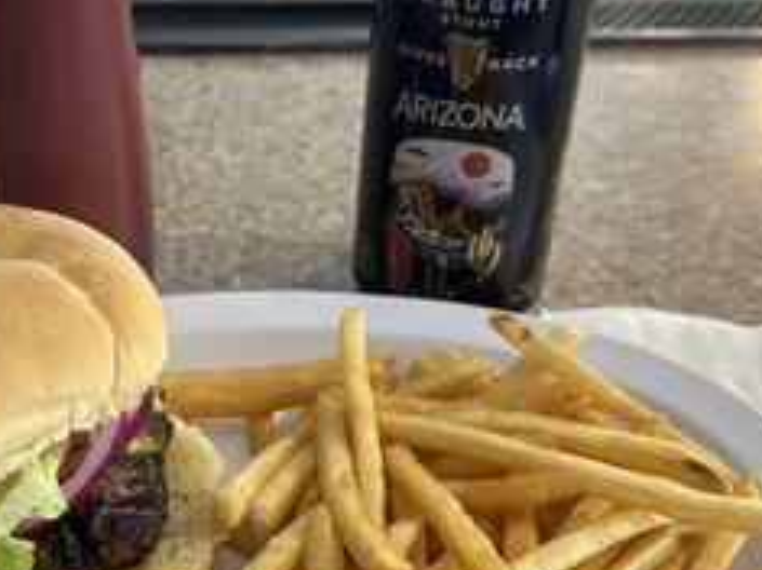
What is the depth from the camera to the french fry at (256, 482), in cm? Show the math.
Opposite edges: (294, 433), (220, 522)
Actual size parallel to the image plane ≈ 3.1 cm
Size in pixels = √((294 - 220)² + (522 - 433)²) = 116 px
Focal length ≈ 1290 px
Depth = focal length × actual size / size in pixels = 1290 × 3.1 / 116 = 34.5 cm
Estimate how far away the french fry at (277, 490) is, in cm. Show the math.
Opposite edges: (311, 449), (252, 539)
Actual size parallel to the image plane ≈ 2.8 cm
Size in pixels = √((311 - 252)² + (539 - 449)²) = 108 px
Depth = focal length × actual size / size in pixels = 1290 × 2.8 / 108 = 33.4 cm
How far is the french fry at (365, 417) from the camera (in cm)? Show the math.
Opposite edges: (348, 310), (376, 524)
Actual size parallel to the image plane ≈ 5.7 cm
Size in pixels = √((376 - 348)² + (524 - 310)²) = 216 px
Depth = focal length × actual size / size in pixels = 1290 × 5.7 / 216 = 34.0 cm
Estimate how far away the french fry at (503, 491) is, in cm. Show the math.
Opposite edges: (441, 481), (584, 492)
Actual size parallel to the image plane ≈ 3.6 cm
Size in pixels = √((584 - 441)² + (492 - 481)²) = 143 px
Depth = focal length × actual size / size in pixels = 1290 × 3.6 / 143 = 32.5 cm
